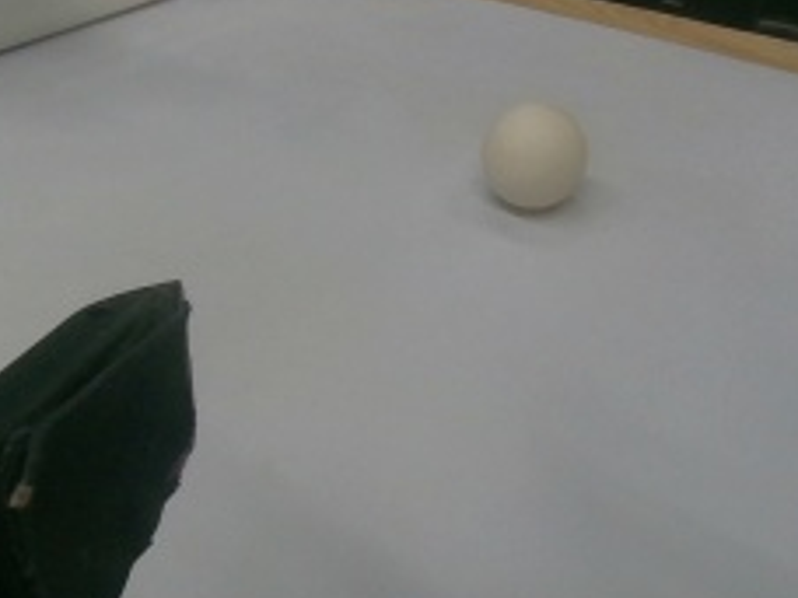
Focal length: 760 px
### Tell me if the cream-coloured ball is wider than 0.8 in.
Yes.

